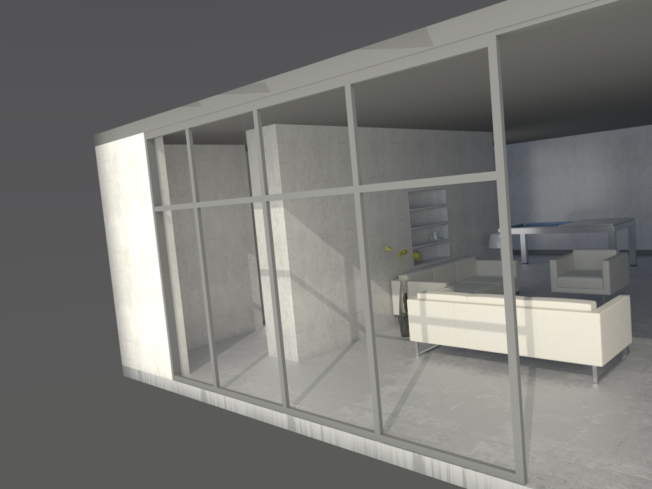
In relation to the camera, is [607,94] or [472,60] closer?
[472,60]

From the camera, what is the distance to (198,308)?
23.0ft

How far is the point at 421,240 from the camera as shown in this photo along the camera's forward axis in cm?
803

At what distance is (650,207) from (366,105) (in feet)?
27.0

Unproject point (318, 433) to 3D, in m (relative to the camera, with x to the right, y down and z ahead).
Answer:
(-0.06, 1.45, 4.31)

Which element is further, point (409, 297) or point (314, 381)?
point (409, 297)

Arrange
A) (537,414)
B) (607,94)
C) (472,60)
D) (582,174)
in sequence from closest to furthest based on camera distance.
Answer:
1. (472,60)
2. (537,414)
3. (607,94)
4. (582,174)

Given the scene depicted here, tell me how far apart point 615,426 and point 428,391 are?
1.44 metres

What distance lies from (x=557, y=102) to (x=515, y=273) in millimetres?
2607

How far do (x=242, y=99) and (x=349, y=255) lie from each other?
2.66 meters

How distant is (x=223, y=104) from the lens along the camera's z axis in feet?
15.1

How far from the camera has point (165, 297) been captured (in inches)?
223

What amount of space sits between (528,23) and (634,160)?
31.3 feet

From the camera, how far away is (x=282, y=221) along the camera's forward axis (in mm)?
5884

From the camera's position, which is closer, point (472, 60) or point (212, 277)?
point (472, 60)

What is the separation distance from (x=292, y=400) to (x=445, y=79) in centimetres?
290

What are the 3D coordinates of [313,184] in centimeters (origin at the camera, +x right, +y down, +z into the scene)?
(-14, -66, 617)

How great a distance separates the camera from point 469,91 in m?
4.86

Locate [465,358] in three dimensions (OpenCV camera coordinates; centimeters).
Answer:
(137, 113, 557)

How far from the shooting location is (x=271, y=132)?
19.1 feet

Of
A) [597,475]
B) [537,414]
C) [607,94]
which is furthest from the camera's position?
[607,94]

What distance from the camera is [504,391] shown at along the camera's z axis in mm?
4620

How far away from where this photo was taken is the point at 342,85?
3725 millimetres
